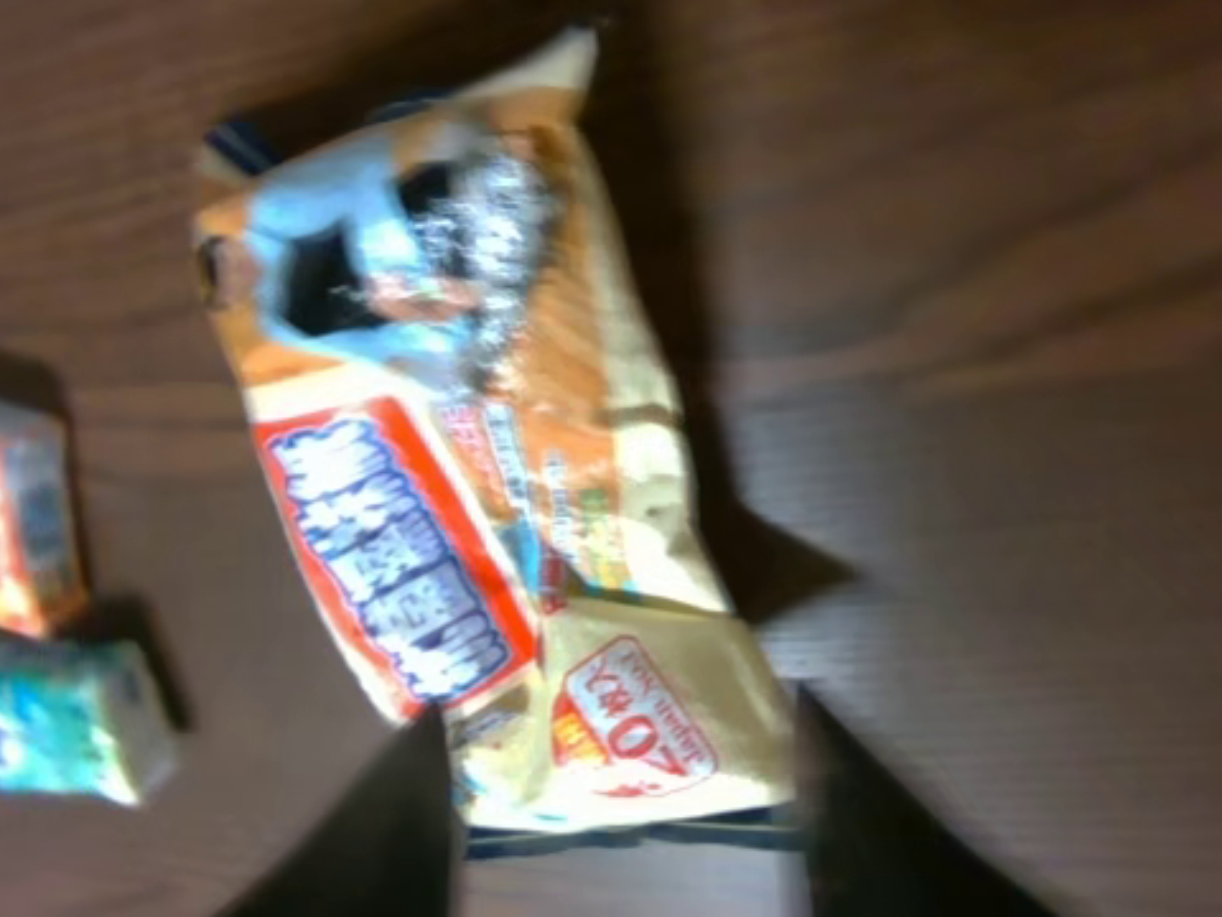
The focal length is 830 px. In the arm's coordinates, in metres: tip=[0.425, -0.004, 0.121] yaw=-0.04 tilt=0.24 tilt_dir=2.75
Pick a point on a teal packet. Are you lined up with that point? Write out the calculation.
Teal packet: at (57, 699)
Spot straight below the gripper: (719, 423)
Gap right in the image ≈ -0.215 m
Gap up in the image ≈ -0.108 m
Image right, in the arm's axes = (cos(yaw), sin(yaw)) = (cos(-0.04), sin(-0.04)) = (0.999, -0.040)
Image up, in the arm's axes = (-sin(yaw), cos(yaw)) = (0.040, 0.999)
Move = gap right × image right + gap up × image up = -0.215 × (0.999, -0.040) + (-0.108) × (0.040, 0.999) = (-0.219, -0.099) m
New position = tip + move = (0.425, -0.004) + (-0.219, -0.099) = (0.206, -0.103) m
Length of the move = √((-0.219)² + (-0.099)²) = 0.240 m
Lined up (within 0.02 m)? 0.240 ≥ 0.02, so no
